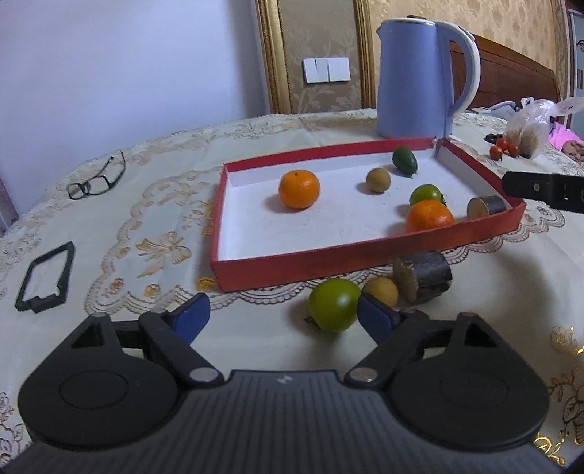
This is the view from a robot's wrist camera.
[request] How far is it from the red tray at 329,261 over to the small tan round fruit at 379,179?
[reply] about 0.142m
[request] Can you tell me whether the green tomato at 334,305 or the small tan round fruit at 379,179 is closer to the camera?
[reply] the green tomato
[request] Point 169,211 or the small yellow round fruit at 381,290: which one is nearer the camera?
[reply] the small yellow round fruit at 381,290
[request] From the camera, how far is the dark green oval fruit at 404,160?
[reply] about 0.321m
[request] From where the camera stands, is point 196,169 or the tablecloth at 120,233 closer?
[reply] the tablecloth at 120,233
[request] Depth reading at point 338,46?
[reply] about 0.797m
